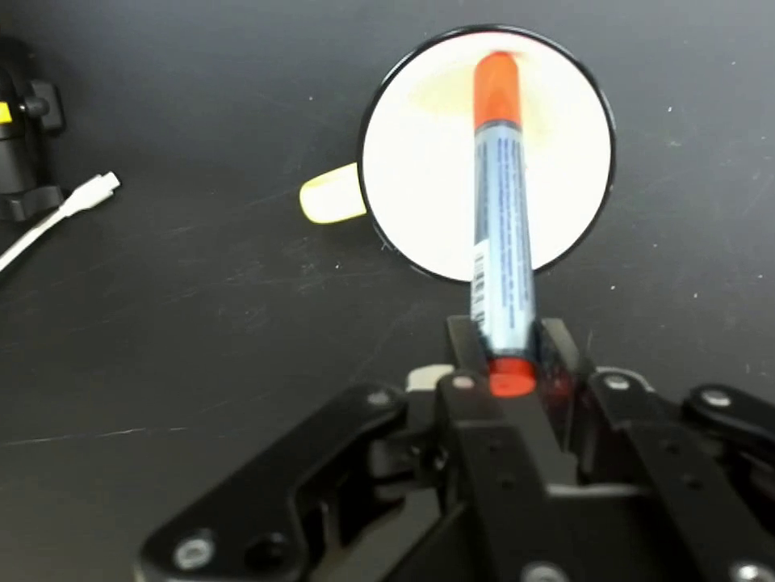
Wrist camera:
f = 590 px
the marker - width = 1.7 centimeters
